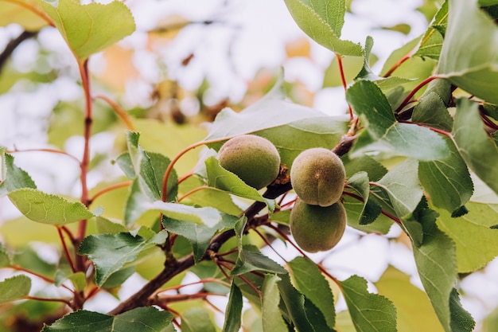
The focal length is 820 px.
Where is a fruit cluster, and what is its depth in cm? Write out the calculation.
Pixel: (305, 184)
Edge pixels: (232, 138), (345, 227)
Span in pixels = sqrt((345 - 232)^2 + (227 - 138)^2) = 144 px
Physical span: about 7.1 cm
Distance = focal length * physical span / span in pixels = 820 * 7.1 / 144 = 40.4 cm
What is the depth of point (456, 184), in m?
0.386
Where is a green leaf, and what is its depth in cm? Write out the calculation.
Pixel: (274, 119)
Edge pixels: (215, 119), (342, 119)
Span in pixels = 342 - 215 = 127 px
Physical span: about 7.1 cm
Distance = focal length * physical span / span in pixels = 820 * 7.1 / 127 = 45.8 cm
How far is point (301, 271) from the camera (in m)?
0.455
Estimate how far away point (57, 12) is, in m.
0.448
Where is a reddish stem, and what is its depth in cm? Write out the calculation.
Pixel: (84, 157)
Edge pixels: (81, 270), (87, 60)
Span in pixels = sqrt((87 - 81)^2 + (270 - 60)^2) = 210 px
Physical span: about 13.5 cm
Distance = focal length * physical span / span in pixels = 820 * 13.5 / 210 = 52.7 cm
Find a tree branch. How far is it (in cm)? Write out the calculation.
Pixel: (215, 240)
Edge pixels: (108, 312), (354, 138)
Span in pixels = sqrt((354 - 108)^2 + (312 - 138)^2) = 301 px
Physical span: about 15.9 cm
Distance = focal length * physical span / span in pixels = 820 * 15.9 / 301 = 43.3 cm
